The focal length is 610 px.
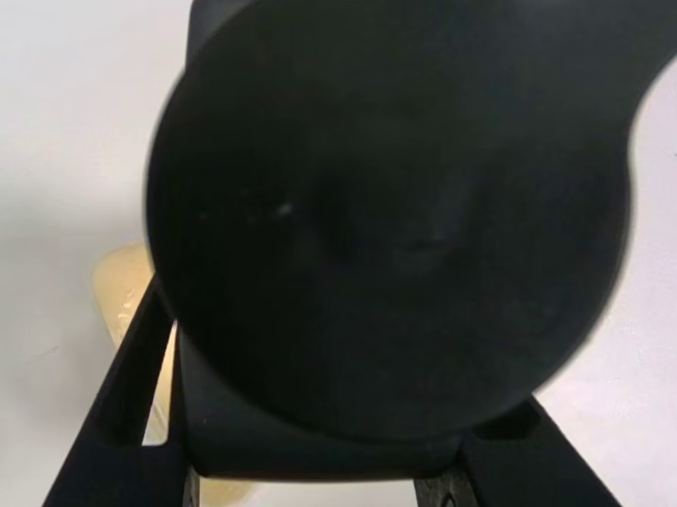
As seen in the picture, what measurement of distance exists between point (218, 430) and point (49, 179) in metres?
0.265

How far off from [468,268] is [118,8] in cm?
34.0

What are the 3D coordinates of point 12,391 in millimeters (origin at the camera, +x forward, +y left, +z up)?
(300, 173, -73)

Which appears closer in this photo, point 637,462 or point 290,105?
point 290,105

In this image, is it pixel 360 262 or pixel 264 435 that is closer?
pixel 360 262

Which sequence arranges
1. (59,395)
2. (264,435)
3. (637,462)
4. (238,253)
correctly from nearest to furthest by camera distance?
(238,253)
(264,435)
(59,395)
(637,462)

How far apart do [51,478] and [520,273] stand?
29.5 centimetres

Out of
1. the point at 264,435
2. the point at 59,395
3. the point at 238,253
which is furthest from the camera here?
the point at 59,395

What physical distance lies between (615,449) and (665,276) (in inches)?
4.19

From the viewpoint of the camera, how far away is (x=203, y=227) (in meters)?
0.086

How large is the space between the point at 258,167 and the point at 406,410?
40mm

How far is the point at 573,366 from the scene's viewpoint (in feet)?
1.213

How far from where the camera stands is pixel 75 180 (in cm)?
32.8

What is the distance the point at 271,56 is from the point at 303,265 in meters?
0.030

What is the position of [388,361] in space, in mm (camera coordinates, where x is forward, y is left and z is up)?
(87, -7, -15)

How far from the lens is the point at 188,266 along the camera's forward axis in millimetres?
85

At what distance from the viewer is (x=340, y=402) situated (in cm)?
8.5

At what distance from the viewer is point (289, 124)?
0.087 metres

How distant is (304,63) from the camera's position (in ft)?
0.287

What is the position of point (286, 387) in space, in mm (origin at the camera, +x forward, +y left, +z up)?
(85, 7, -19)

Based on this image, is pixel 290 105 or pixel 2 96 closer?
pixel 290 105

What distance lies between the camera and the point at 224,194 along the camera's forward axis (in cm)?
8.6

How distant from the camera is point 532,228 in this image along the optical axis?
89 millimetres
